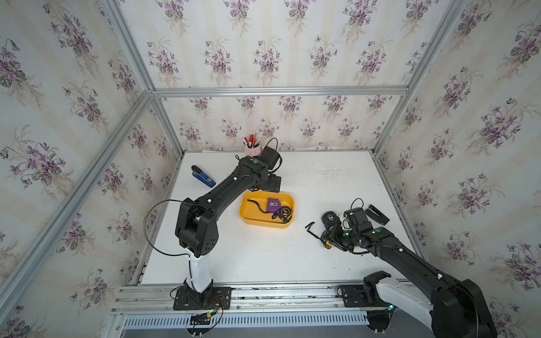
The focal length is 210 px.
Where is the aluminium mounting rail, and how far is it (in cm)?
(297, 306), 73.9 cm
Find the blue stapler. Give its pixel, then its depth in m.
(199, 174), 1.077 m
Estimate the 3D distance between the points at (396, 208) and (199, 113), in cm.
110.6
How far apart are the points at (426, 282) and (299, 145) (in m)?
0.905
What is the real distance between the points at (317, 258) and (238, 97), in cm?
82.3
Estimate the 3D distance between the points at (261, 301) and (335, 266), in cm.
31.4
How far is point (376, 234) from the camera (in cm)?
61.4
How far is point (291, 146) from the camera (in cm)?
125.8
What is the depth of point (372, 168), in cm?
117.3
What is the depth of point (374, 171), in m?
1.157
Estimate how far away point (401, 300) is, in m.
0.552
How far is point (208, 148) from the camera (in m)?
1.249
